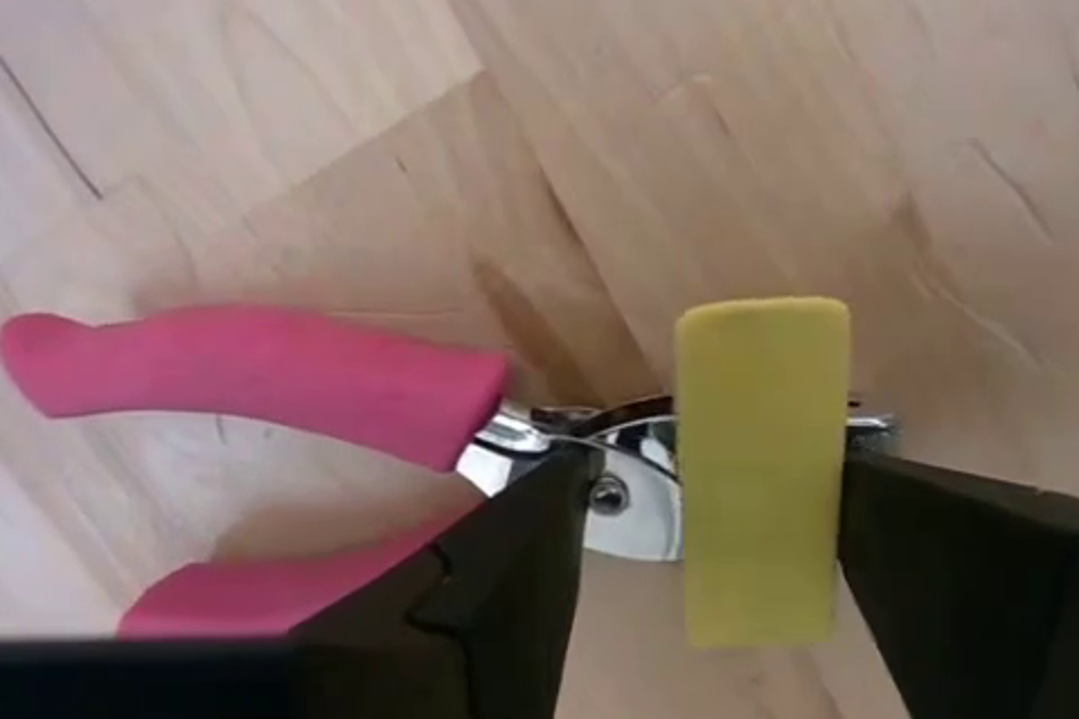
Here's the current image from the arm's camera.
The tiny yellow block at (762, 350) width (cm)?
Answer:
Around 2.1 cm, I'd say.
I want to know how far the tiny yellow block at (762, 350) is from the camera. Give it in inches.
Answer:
That's 3.5 in.
